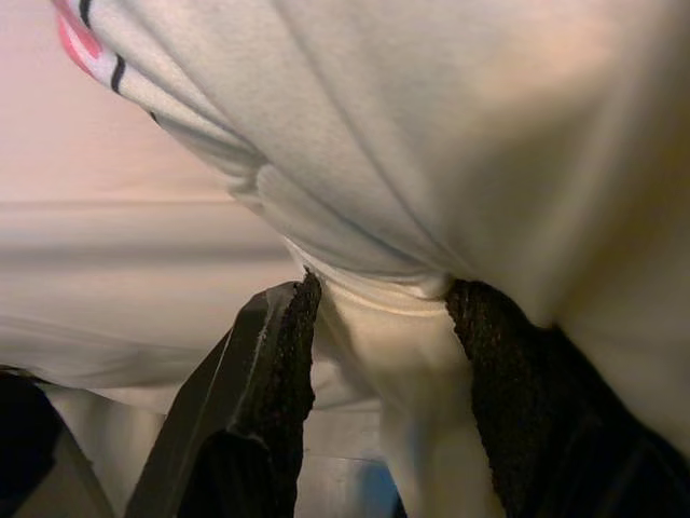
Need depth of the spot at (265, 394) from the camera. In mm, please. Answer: About 65 millimetres
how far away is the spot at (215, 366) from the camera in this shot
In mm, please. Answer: About 70 millimetres
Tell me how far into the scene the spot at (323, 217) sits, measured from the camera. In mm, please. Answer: About 79 millimetres
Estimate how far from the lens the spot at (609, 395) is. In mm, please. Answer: About 60 millimetres
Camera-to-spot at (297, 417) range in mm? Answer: About 78 millimetres
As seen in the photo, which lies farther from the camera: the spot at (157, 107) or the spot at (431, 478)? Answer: The spot at (431, 478)
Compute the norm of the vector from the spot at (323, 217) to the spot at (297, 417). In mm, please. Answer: About 36 millimetres
